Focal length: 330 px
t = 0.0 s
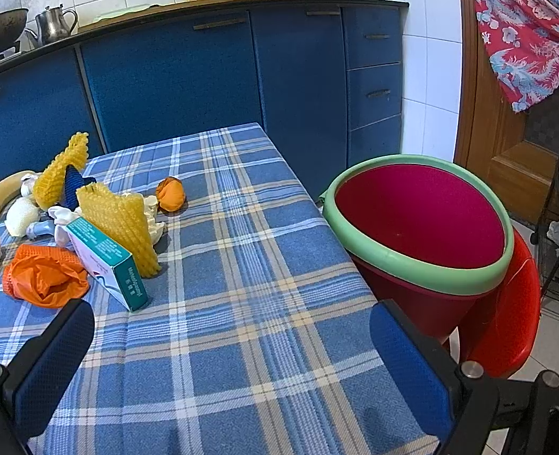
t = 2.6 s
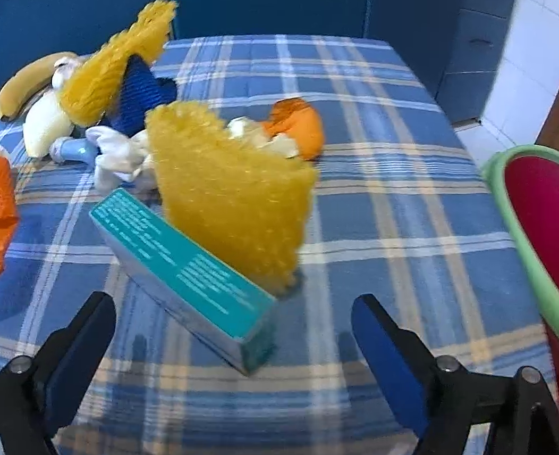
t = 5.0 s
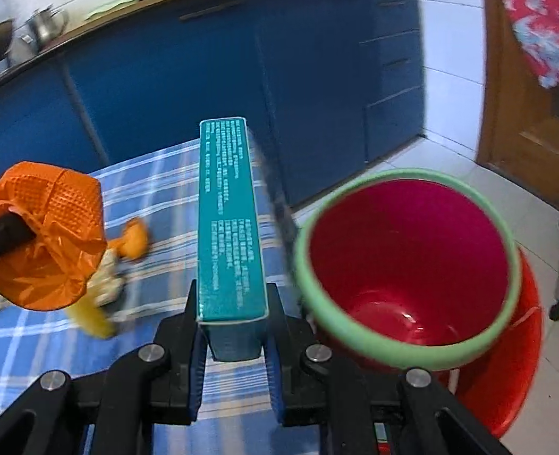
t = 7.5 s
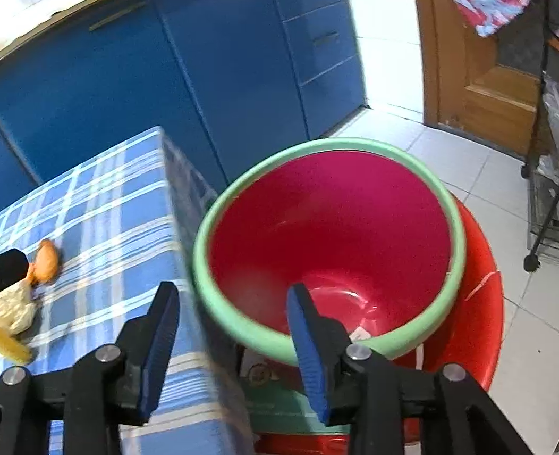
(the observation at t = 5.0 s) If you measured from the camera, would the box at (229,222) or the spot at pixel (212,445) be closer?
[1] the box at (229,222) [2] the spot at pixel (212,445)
1
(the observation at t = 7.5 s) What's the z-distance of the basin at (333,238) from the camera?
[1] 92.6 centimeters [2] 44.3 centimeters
2
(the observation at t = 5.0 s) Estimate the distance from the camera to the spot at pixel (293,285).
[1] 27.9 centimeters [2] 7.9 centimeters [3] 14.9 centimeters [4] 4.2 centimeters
1
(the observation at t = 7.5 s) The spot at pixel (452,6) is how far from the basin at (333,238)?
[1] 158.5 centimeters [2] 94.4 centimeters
2
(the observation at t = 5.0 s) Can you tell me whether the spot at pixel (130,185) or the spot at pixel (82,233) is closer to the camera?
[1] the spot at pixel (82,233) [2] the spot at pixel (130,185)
1
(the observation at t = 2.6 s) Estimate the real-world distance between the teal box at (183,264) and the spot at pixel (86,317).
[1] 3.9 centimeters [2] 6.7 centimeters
1
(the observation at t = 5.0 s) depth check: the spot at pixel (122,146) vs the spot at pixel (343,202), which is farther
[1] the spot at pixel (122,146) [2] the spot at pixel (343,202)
1
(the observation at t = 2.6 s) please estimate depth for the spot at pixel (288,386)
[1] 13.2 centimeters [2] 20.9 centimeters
1
